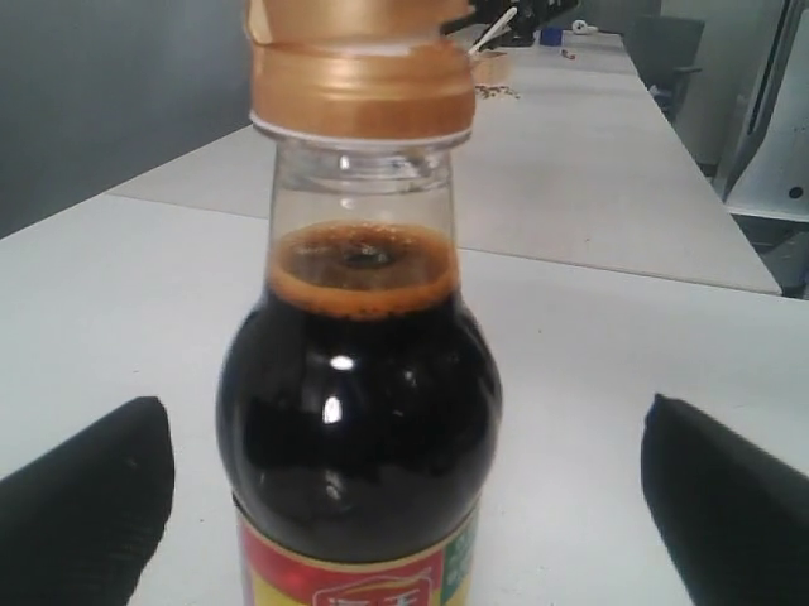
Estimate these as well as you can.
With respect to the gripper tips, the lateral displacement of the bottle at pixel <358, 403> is 10 mm left.
